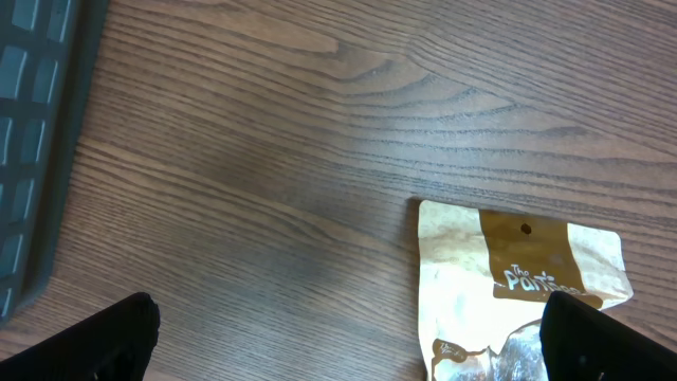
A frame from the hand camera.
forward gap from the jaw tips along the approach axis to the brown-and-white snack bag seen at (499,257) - 126 millimetres
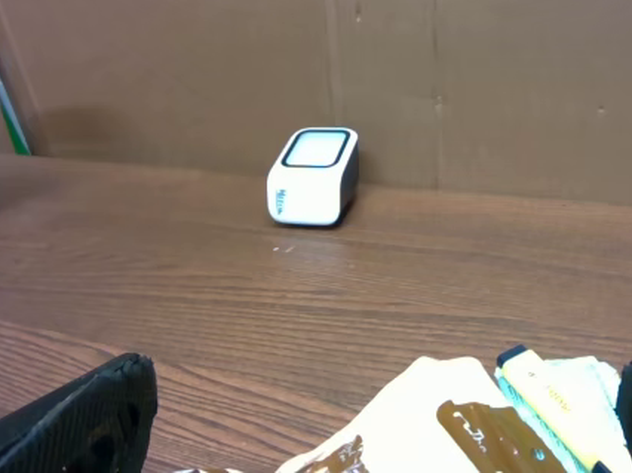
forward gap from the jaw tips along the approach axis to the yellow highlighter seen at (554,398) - 136 millimetres
